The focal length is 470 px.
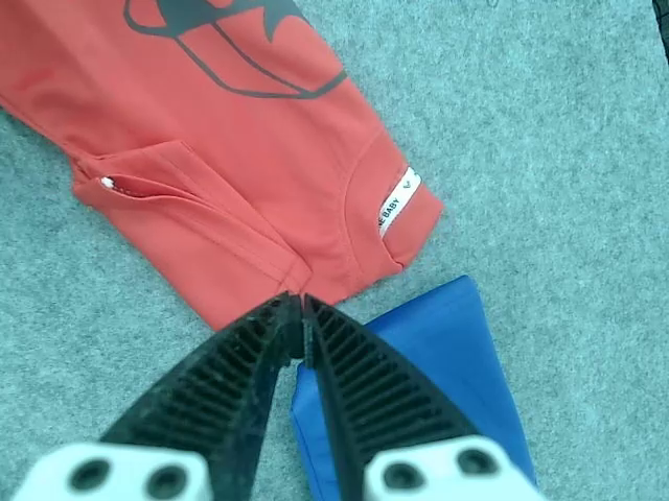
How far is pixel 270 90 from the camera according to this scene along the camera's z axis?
0.832ft

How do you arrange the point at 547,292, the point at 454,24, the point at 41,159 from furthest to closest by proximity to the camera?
the point at 547,292 → the point at 454,24 → the point at 41,159

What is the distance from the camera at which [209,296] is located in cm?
26.1

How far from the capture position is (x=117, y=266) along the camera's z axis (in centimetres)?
25.6

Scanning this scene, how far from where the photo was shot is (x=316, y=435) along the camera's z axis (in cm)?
27.0

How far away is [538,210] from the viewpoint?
32.4cm

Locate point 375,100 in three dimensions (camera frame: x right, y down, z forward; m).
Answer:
(0.027, -0.085, 0.277)

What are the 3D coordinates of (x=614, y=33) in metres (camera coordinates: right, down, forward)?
(0.189, -0.141, 0.315)

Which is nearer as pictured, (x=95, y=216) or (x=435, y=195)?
(x=95, y=216)

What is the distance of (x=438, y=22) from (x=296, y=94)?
99 millimetres

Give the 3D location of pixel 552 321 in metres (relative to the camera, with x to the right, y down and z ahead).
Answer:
(0.162, 0.055, 0.346)

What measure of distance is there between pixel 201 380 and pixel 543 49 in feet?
0.99

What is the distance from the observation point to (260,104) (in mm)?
254

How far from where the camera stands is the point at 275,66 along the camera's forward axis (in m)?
0.25

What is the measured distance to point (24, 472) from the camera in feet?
0.86

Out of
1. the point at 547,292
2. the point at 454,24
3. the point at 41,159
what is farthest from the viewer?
the point at 547,292

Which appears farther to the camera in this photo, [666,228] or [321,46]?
[666,228]

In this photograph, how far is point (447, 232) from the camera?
308 mm

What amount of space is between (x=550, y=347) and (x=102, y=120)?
0.33 meters

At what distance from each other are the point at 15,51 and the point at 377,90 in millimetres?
184

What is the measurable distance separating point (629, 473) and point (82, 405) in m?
0.43

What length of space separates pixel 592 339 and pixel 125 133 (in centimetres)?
34.8

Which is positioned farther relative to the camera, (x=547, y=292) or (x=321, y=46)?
(x=547, y=292)
